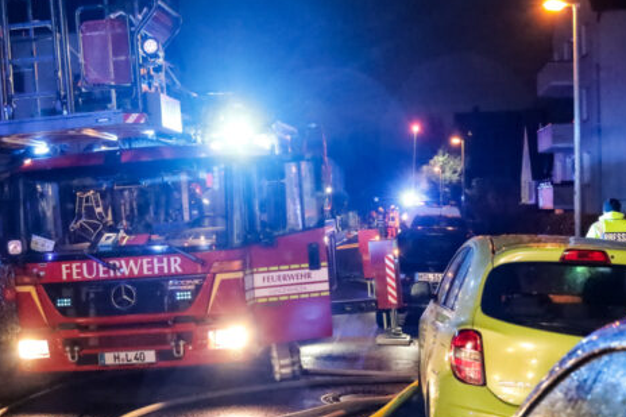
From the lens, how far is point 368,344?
11.8m

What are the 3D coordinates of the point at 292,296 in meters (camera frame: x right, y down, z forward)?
(-0.24, 1.00, 9.30)

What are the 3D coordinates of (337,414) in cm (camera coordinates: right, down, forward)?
(22, 184, 729)

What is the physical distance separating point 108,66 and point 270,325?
331cm

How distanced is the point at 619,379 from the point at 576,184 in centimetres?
1834

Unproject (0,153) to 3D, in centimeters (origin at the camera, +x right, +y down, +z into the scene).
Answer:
(-349, -62, 898)

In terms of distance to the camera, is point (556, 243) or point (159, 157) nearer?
point (556, 243)

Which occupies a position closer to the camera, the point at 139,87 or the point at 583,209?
the point at 139,87

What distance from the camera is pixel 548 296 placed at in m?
5.94

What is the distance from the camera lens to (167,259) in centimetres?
847

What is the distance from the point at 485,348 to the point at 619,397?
2.61 m

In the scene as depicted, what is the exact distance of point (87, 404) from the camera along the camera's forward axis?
8656 millimetres

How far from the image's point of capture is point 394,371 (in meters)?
9.17

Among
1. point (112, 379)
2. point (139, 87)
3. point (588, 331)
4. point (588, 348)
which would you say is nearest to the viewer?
point (588, 348)

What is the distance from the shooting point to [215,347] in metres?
8.50

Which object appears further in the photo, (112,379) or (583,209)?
(583,209)

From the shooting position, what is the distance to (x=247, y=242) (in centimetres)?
845

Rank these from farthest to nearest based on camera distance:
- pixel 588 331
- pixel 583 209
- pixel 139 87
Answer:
pixel 583 209 > pixel 139 87 > pixel 588 331

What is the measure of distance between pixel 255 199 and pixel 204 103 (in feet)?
7.20

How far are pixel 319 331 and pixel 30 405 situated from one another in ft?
10.9

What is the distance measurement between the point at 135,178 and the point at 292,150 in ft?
9.71

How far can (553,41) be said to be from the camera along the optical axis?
46097 millimetres

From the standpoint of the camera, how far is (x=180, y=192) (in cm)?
858
